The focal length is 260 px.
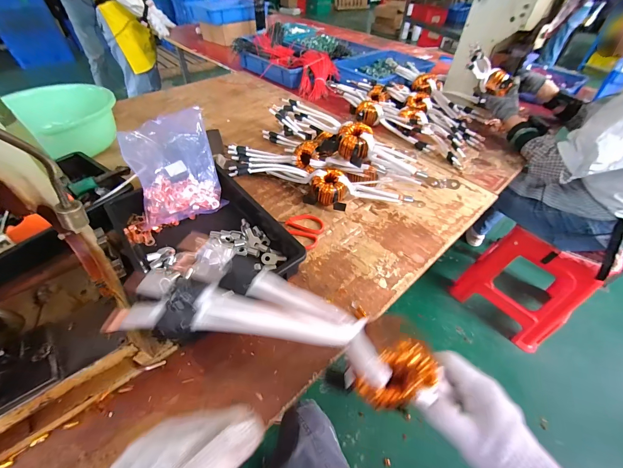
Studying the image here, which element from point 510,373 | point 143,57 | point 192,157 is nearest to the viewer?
point 192,157

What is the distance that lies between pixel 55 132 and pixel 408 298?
133.0 centimetres

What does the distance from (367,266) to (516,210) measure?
30.53 inches

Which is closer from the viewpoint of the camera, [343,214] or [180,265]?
[180,265]

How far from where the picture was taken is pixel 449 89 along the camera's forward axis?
1034mm

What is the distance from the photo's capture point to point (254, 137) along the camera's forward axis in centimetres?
85.9

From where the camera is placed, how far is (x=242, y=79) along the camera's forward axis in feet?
3.93

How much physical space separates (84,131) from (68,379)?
0.65m

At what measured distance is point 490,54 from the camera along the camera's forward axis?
890mm

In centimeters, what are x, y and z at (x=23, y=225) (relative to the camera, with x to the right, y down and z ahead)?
(-56.1, -1.7, 51.6)

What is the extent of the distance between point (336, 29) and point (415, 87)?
1503 mm

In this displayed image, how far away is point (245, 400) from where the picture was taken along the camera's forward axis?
0.38 m

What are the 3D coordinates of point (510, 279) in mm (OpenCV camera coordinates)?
(1097, 248, 1458)

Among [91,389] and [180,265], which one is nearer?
[91,389]

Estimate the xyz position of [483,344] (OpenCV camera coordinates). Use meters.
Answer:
(0.749, 0.479, 1.154)

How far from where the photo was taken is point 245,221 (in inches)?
22.83

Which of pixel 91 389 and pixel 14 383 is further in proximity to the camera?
pixel 91 389

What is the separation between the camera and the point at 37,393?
299 millimetres

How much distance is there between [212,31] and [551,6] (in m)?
1.66

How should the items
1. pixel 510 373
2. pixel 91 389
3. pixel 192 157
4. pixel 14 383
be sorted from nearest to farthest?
pixel 14 383, pixel 91 389, pixel 192 157, pixel 510 373

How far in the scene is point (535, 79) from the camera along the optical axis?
0.95 m

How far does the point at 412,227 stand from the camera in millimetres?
600

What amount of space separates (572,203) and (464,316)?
0.64 metres
